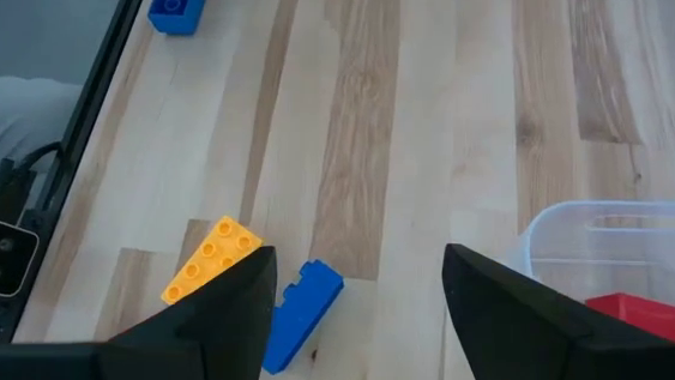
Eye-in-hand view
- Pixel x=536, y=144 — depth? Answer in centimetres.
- approx. 27.7 cm
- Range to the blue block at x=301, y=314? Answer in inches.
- approx. 8.4 in
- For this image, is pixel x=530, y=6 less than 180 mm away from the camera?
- no
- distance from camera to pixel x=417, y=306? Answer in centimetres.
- approx. 24.2 cm
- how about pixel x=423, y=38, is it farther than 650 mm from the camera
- no
